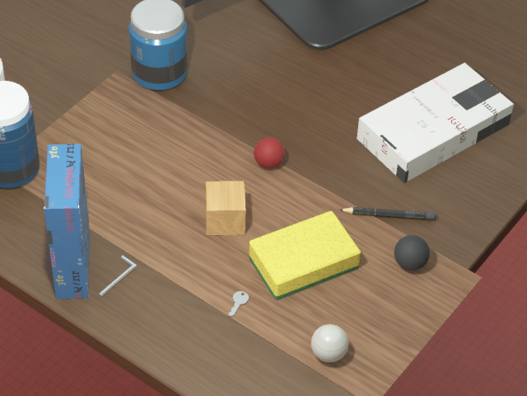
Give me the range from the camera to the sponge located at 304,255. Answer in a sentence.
Its depth is about 1.70 meters.

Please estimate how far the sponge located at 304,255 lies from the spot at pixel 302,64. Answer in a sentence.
My estimate is 0.37 meters.

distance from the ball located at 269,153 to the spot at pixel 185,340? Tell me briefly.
0.29 meters

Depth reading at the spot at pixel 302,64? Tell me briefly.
Close to 1.96 meters.

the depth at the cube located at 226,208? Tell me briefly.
About 1.72 meters from the camera.

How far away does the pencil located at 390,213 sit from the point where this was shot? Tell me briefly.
Estimated at 1.77 meters.

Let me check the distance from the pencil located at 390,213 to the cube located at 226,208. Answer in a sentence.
I get 0.21 meters.

